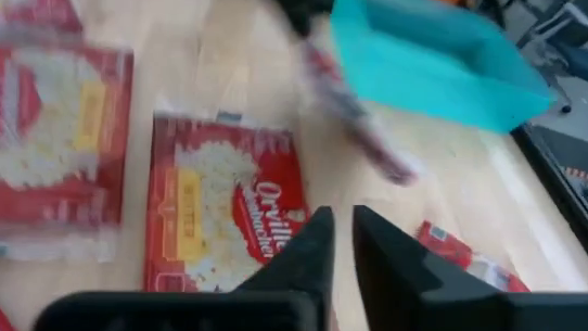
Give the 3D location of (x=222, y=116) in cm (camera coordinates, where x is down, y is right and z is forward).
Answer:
(-3.8, -5.5, 27.5)

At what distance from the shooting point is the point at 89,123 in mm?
227

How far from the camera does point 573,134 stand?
260.5cm

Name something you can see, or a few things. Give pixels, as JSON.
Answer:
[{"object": "tray", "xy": [435, 60]}]

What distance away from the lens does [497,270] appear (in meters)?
0.263

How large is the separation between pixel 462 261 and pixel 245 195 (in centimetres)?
16.9

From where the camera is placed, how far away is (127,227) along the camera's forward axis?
0.205 m

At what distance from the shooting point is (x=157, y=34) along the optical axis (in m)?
0.325

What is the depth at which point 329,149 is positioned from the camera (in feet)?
1.007

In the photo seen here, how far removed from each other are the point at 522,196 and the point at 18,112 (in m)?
0.438

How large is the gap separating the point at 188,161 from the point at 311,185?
95mm

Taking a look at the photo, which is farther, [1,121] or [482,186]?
[482,186]

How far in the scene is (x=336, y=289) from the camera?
0.224 metres

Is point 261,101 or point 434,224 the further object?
point 261,101

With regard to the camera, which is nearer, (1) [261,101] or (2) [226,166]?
(2) [226,166]

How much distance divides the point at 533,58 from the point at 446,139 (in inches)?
126.63

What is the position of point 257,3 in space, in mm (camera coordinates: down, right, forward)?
(-200, -45, 429)

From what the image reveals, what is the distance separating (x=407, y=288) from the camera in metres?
0.062
